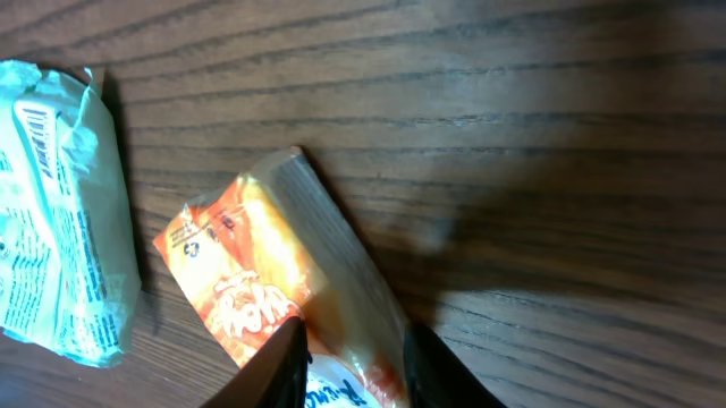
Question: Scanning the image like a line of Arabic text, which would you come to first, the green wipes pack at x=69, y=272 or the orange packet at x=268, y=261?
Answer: The orange packet

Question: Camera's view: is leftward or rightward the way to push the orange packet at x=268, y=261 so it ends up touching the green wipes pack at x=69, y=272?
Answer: Leftward

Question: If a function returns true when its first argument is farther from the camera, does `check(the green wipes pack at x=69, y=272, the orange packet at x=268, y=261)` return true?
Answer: Yes

